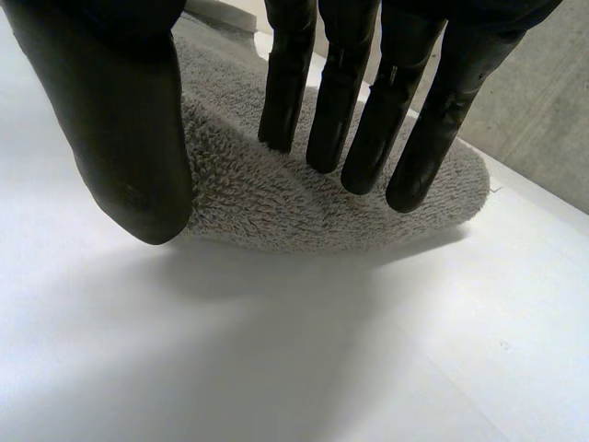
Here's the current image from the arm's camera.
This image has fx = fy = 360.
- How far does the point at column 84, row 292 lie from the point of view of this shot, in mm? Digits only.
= 175
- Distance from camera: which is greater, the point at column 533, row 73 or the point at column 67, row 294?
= point at column 533, row 73
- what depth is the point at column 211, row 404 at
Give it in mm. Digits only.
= 153
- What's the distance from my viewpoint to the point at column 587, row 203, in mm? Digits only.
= 528
